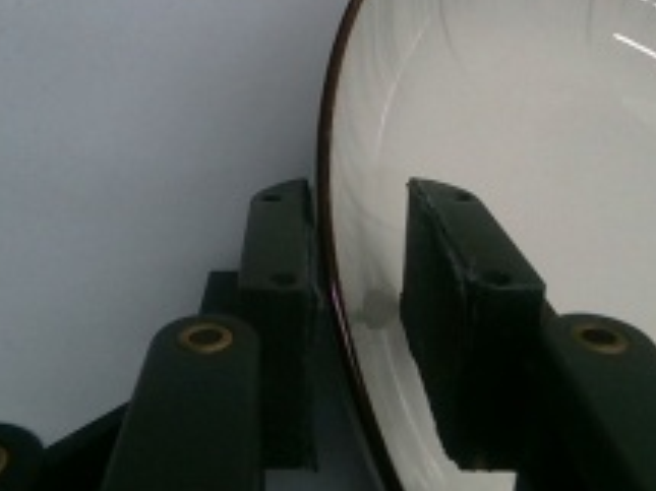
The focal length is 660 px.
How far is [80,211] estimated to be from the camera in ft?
0.352

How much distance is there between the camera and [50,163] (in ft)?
0.355

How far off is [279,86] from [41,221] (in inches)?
2.13

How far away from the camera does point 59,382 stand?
0.317ft

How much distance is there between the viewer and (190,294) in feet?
0.360

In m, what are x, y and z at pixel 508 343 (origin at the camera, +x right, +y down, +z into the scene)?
(0.019, 0.010, 0.072)

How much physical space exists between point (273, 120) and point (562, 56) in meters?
0.073

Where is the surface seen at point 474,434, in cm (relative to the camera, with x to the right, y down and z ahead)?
(1.6, 2.1, 7.6)

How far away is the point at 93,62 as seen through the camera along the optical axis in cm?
11.8

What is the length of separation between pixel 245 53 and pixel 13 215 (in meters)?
0.056

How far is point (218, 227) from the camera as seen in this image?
0.116m

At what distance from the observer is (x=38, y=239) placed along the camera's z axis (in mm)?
103

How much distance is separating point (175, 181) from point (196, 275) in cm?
1.8

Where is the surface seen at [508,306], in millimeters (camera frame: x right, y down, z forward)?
(19, 6, 70)

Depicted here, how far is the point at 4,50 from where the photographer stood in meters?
0.112

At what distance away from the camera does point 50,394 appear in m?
0.096
